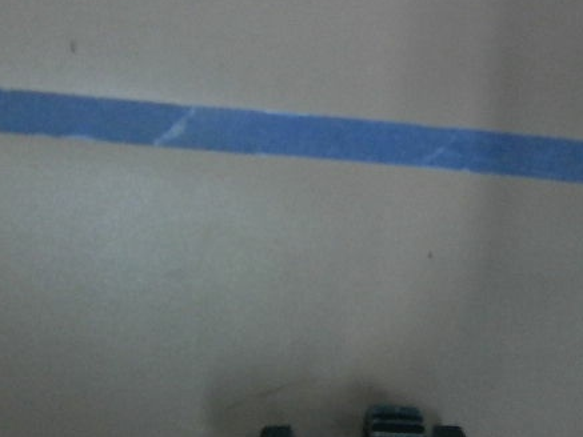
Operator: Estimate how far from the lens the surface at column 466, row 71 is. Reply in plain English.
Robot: About 14.4 cm.
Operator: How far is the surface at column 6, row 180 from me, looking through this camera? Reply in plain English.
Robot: I'd estimate 14.7 cm.
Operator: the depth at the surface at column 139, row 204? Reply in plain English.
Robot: The surface at column 139, row 204 sits about 14.8 cm away.
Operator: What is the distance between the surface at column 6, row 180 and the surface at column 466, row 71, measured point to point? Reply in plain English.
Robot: About 11.0 cm.
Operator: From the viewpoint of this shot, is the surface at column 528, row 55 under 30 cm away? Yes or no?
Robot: yes
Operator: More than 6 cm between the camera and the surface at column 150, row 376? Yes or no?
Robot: yes
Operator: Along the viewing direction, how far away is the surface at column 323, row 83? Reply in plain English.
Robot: 14.5 cm from the camera.
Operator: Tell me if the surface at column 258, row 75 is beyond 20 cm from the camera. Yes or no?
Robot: no
